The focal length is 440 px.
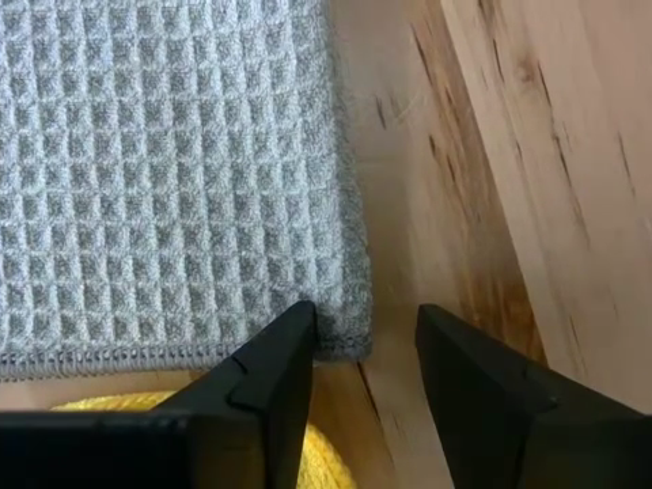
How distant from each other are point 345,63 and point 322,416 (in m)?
0.079

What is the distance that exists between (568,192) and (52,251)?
11.6cm

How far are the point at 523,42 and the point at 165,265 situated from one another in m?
0.092

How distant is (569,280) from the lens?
0.306 ft

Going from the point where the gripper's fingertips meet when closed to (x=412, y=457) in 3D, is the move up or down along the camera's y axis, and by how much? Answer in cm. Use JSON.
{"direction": "down", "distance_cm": 2.8}

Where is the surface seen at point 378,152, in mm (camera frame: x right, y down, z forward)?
(11, -20, 95)

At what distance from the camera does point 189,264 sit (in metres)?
0.101

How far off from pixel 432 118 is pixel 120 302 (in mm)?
82

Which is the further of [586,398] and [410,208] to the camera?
[410,208]

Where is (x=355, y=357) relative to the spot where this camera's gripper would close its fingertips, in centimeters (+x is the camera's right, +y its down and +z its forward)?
(-0.5, 0.5, -1.1)

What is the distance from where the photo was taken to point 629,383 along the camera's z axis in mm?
94

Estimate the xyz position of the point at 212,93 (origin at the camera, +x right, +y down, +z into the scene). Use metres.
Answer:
(-0.025, -0.034, 0.098)

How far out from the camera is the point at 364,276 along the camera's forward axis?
9.7 centimetres

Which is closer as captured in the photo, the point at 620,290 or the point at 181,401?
the point at 181,401

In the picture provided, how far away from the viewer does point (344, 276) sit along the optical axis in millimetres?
97

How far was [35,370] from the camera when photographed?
104 mm

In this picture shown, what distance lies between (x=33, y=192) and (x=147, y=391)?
0.055m

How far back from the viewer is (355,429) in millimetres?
100

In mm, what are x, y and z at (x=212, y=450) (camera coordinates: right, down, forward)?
(-10, 18, 39)

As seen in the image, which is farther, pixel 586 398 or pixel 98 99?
pixel 98 99

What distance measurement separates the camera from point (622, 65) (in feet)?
0.294

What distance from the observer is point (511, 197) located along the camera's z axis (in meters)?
0.093

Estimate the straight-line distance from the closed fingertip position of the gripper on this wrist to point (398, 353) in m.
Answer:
0.013

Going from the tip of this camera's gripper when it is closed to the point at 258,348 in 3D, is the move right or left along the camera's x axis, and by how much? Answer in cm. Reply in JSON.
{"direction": "left", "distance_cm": 2.4}

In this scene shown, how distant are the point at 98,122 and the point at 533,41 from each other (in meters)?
0.096
